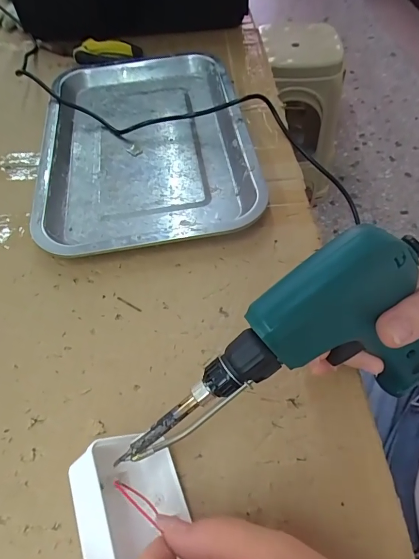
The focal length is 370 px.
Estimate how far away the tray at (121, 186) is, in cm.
39.4
